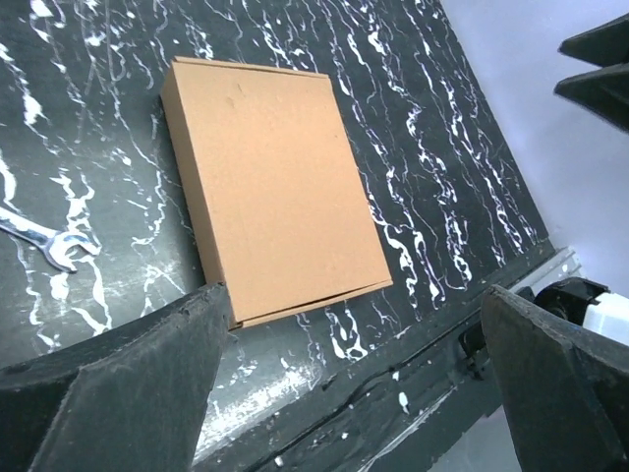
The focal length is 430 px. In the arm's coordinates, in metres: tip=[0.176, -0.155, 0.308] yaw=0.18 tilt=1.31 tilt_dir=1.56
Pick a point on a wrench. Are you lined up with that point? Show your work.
Wrench: at (54, 241)
Spot straight below the gripper: (161, 359)
Offset right in the image ≈ -0.101 m
Offset up in the image ≈ 0.088 m
Image right, in the arm's axes = (cos(yaw), sin(yaw)) = (cos(0.18), sin(0.18)) = (0.984, 0.179)
Image up, in the arm's axes = (-sin(yaw), cos(yaw)) = (-0.179, 0.984)
Move = offset right * image right + offset up * image up = -0.101 * (0.984, 0.179) + 0.088 * (-0.179, 0.984) = (-0.115, 0.069) m
Goal = tip + move = (0.176, -0.155) + (-0.115, 0.069) = (0.061, -0.086) m
Distance to move = sqrt((-0.115)^2 + 0.069^2) = 0.134 m
Lined up (within 0.02 m)? 0.134 >= 0.02, so no
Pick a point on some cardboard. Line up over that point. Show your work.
Cardboard: at (283, 225)
Spot straight below the gripper: (161, 359)
Offset right in the image ≈ 0.077 m
Offset up in the image ≈ 0.126 m
Image right, in the arm's axes = (cos(yaw), sin(yaw)) = (cos(0.18), sin(0.18)) = (0.984, 0.179)
Image up, in the arm's axes = (-sin(yaw), cos(yaw)) = (-0.179, 0.984)
Move = offset right * image right + offset up * image up = 0.077 * (0.984, 0.179) + 0.126 * (-0.179, 0.984) = (0.053, 0.138) m
Goal = tip + move = (0.176, -0.155) + (0.053, 0.138) = (0.229, -0.017) m
Distance to move = sqrt(0.053^2 + 0.138^2) = 0.148 m
Lined up before moving (within 0.02 m)? 0.148 >= 0.02, so no
